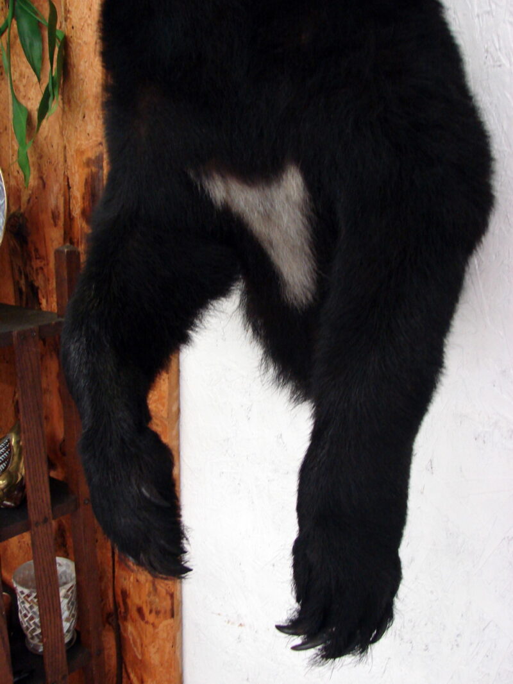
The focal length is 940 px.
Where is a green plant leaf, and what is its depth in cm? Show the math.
Pixel: (58, 75)
Endpoints: (52, 113), (63, 38)
Size in the image = sqrt((63 - 52)^2 + (113 - 38)^2) = 76 px
True size: about 11.0 cm
Depth = focal length * true size / size in the image = 940 * 11.0 / 76 = 136.1 cm
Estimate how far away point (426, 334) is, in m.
0.88
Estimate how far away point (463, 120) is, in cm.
87.3
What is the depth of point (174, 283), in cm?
98.8
